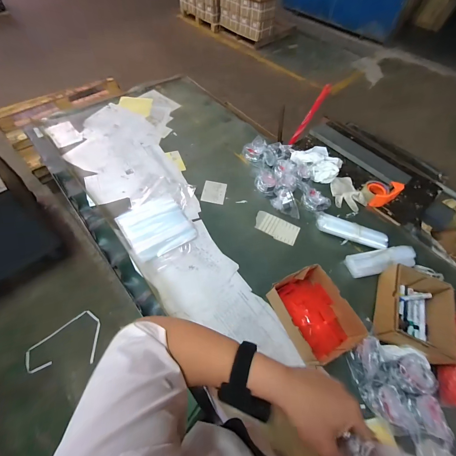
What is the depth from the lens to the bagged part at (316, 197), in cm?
84.9
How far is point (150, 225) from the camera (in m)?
0.75
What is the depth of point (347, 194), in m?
0.88
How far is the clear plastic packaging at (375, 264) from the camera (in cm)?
72.0
